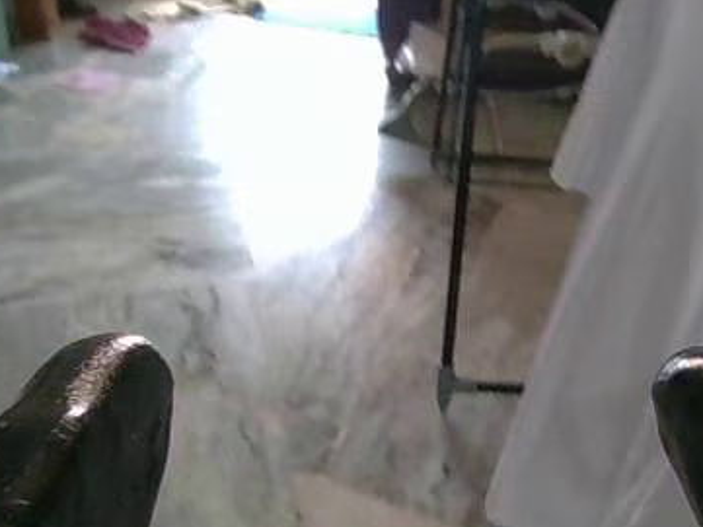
1. how far away is pixel (637,72) from the camera in this shot
Answer in mm. Reply in plain English.
Estimated at 563 mm.
2. Please report the distance between the lens and pixel (185,502). Answer in mm. Reply in plain English.
Around 1002 mm.
3. Which of these is closer to the viewer: pixel (82,349) or pixel (427,415)? Reply in plain English.
Pixel (82,349) is in front.
4. Looking at this photo, is pixel (456,518) farther from the camera than pixel (678,100)?
yes
